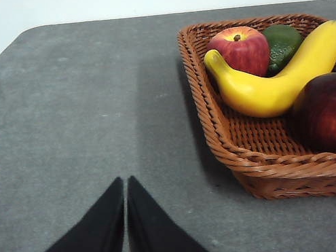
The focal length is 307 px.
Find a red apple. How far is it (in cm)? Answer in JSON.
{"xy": [241, 49], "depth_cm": 32.4}
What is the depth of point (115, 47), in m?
0.565
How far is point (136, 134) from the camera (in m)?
0.340
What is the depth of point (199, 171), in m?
0.284
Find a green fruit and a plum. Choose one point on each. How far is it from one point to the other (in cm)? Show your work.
Green fruit: at (283, 43), depth ~ 36.1 cm
Plum: at (319, 112), depth ~ 25.5 cm
Offset in the image plane ~ 8.3 cm
Depth offset = 36.1 - 25.5 = 10.6 cm
Distance = sqrt(offset in the image plane**2 + depth offset**2) = sqrt(8.3**2 + 10.6**2) = 13.5 cm
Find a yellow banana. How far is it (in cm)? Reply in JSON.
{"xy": [270, 84], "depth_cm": 29.9}
